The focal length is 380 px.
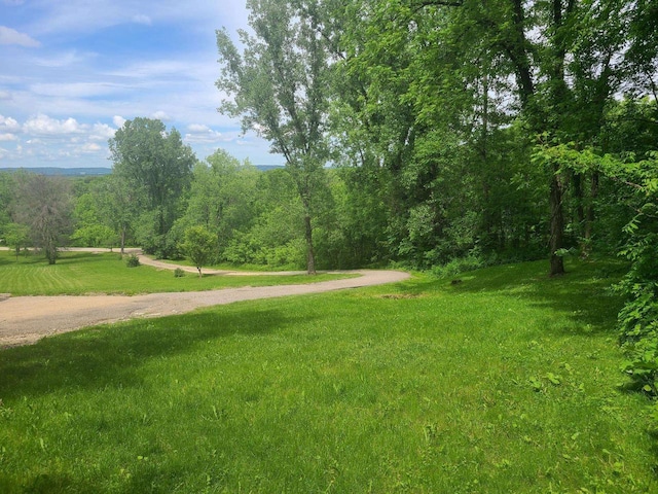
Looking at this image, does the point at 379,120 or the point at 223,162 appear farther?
the point at 223,162

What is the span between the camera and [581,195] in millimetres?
17891

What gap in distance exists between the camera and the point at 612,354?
674 cm

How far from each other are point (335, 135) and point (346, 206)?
8.56 m

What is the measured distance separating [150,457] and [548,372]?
598 centimetres

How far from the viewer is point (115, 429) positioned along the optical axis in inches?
192

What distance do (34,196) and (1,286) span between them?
130ft

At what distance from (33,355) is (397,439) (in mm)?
8429

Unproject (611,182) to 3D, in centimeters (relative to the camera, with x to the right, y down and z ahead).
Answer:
(703, -160, 955)

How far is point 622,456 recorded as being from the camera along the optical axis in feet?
13.1

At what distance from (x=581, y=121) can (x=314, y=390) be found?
31.0 ft

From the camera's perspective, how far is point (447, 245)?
29922 millimetres

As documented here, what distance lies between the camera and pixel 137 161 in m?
79.9

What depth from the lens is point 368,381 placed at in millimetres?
6387

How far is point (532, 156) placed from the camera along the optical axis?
8.50m

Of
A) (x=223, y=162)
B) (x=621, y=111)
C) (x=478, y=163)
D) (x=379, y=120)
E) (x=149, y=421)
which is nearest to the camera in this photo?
(x=149, y=421)

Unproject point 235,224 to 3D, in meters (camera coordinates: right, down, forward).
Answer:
(-15.87, -3.77, 65.44)

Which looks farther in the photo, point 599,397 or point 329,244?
point 329,244

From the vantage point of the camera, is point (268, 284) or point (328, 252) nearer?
point (268, 284)

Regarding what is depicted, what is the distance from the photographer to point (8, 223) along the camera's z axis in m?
79.6

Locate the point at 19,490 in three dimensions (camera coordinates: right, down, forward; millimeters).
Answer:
(-2867, 2249, 3549)

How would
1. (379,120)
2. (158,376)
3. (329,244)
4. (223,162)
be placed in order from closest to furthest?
(158,376), (379,120), (329,244), (223,162)

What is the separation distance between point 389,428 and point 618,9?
994 centimetres
